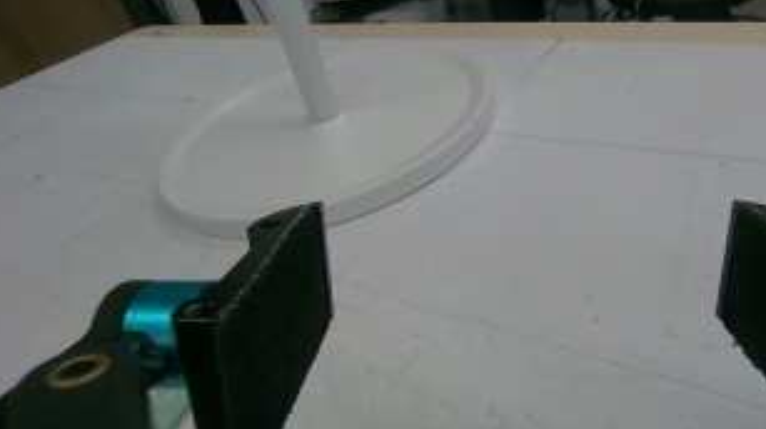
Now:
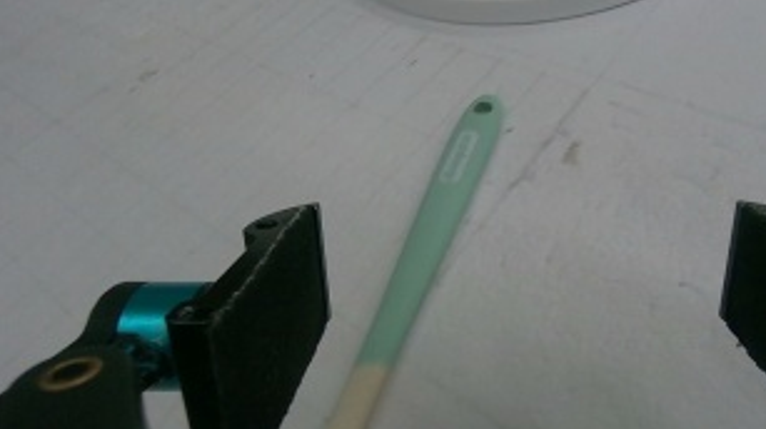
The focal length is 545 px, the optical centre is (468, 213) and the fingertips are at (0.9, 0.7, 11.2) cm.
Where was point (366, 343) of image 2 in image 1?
out of view
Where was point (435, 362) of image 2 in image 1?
out of view
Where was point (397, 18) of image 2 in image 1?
[191, 239]
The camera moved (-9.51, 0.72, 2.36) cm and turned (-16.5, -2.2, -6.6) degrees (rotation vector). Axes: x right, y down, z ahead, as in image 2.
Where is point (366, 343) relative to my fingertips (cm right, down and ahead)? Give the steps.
Same point in image 1: out of view, so can't triangulate
Estimated depth ≈ 15.3 cm
Right of the camera = (x − centre x) × depth ÷ focal length = (366 − 468) × 15.3 ÷ 545 = -2.9 cm
Down from the camera = (y − centre y) × depth ÷ focal length = (343 − 213) × 15.3 ÷ 545 = 3.6 cm
Offset = (right, down, depth) − fingertips = (-2.9, 3.6, 15.3) − (0.9, 0.7, 11.2) = (-3.8, 2.9, 4.1) cm
If I closed now, would that point be between the fingertips? no
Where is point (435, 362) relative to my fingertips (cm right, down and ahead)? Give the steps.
Same point in image 1: out of view, so can't triangulate
Estimated depth ≈ 14.8 cm
Right of the camera = (x − centre x) × depth ÷ focal length = (435 − 468) × 14.8 ÷ 545 = -0.9 cm
Down from the camera = (y − centre y) × depth ÷ focal length = (362 − 213) × 14.8 ÷ 545 = 4.0 cm
Offset = (right, down, depth) − fingertips = (-0.9, 4.0, 14.8) − (0.9, 0.7, 11.2) = (-1.8, 3.3, 3.6) cm
If I closed now, would that point be between the fingertips? no
